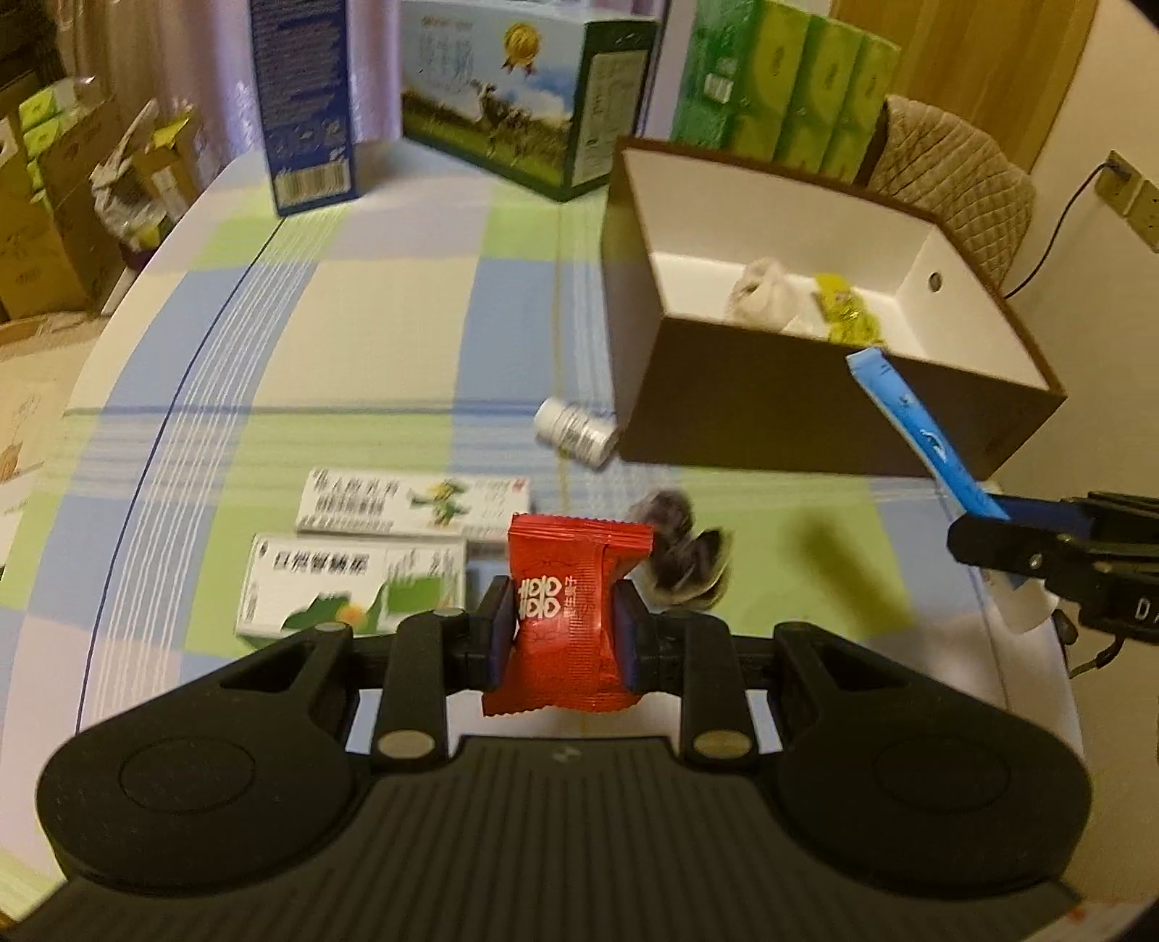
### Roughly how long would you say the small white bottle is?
That's around 5.2 cm.

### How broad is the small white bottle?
Around 3.0 cm, I'd say.

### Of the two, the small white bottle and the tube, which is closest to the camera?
It's the tube.

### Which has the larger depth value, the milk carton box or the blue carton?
The milk carton box.

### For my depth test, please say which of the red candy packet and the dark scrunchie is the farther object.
The dark scrunchie.

